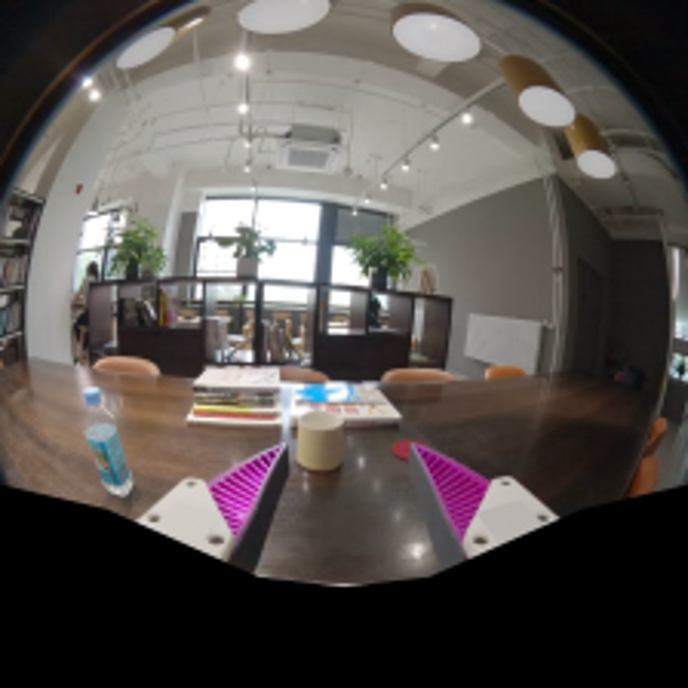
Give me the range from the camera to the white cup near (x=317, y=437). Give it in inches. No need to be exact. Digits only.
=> 17
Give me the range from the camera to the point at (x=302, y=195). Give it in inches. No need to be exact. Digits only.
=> 222
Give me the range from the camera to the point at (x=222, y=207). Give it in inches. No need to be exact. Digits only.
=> 215
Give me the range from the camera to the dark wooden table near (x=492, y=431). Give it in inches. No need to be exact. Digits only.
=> 24
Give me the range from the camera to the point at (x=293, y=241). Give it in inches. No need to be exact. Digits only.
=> 237
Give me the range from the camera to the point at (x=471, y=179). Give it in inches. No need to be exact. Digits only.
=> 151
